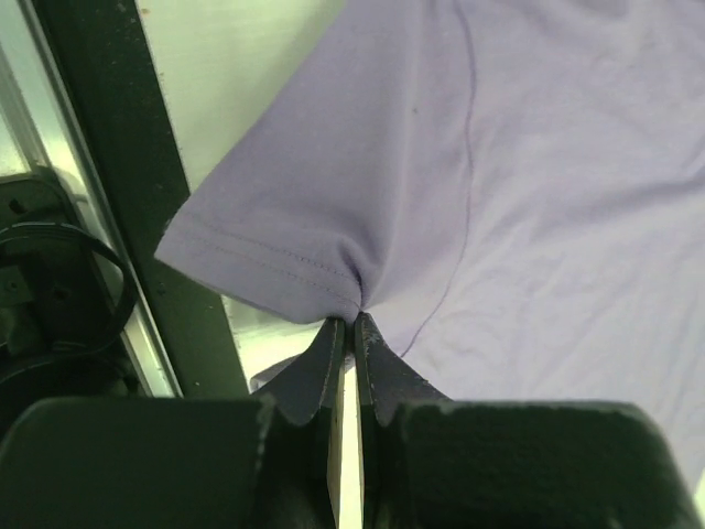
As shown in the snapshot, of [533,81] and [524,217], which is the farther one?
[524,217]

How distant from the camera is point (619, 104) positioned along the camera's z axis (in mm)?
239

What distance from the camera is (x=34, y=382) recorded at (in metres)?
0.162

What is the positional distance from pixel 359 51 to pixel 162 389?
19.6cm

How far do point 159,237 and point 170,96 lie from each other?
6.4cm

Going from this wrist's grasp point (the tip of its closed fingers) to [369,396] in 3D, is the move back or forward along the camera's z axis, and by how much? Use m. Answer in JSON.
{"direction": "back", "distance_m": 0.071}

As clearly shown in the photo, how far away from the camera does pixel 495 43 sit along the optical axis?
20.2cm

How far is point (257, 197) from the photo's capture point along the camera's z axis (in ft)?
0.618

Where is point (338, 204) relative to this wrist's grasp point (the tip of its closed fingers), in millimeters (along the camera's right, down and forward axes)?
(-6, -48, 51)

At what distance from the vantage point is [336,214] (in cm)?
20.1

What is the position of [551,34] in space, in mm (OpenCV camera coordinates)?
(96, -116, 209)

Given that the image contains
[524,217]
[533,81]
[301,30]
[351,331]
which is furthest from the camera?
[524,217]

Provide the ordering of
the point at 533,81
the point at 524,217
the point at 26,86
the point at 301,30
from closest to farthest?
the point at 26,86 → the point at 301,30 → the point at 533,81 → the point at 524,217

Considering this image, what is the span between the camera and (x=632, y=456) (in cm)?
3.1

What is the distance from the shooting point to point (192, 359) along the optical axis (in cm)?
23.3

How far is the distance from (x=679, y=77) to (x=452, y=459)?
0.995 ft

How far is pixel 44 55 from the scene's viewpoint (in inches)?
6.36

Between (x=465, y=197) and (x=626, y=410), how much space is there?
0.207m

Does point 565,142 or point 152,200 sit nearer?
point 152,200

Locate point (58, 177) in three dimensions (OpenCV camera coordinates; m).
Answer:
(-0.123, -0.039, 0.177)

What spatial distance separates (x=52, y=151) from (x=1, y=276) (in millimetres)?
58

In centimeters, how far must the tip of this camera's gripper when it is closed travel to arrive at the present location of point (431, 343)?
12.1

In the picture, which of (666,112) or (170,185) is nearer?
(170,185)

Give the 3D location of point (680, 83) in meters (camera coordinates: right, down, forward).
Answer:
(0.186, -0.108, 0.245)

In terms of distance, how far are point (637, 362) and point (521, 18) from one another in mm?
269

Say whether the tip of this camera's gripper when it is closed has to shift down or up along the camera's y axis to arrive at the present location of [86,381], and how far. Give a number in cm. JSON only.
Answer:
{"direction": "down", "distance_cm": 2.9}

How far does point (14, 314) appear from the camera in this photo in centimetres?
18.8
